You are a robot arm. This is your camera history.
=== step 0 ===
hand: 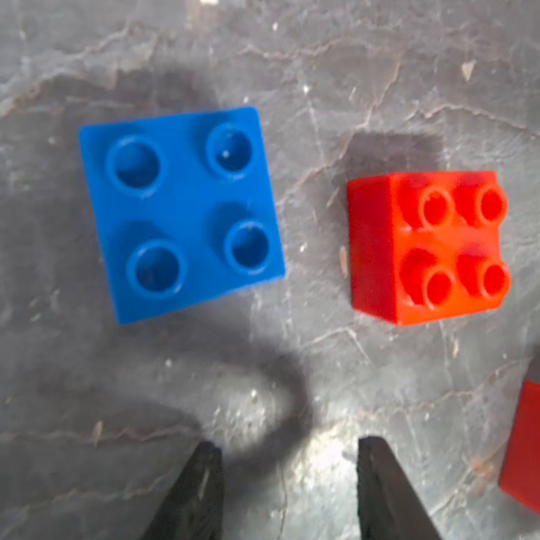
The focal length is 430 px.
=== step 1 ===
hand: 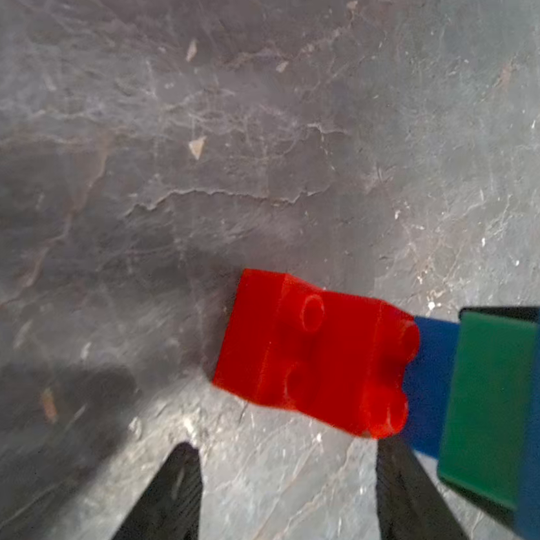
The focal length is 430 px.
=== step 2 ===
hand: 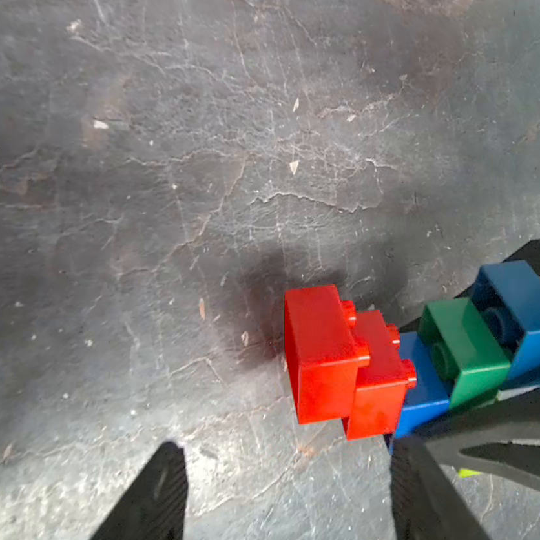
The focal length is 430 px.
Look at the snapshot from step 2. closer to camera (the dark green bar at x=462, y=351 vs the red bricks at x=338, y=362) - The red bricks.
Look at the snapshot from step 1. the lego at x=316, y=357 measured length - 5.0 centimetres.
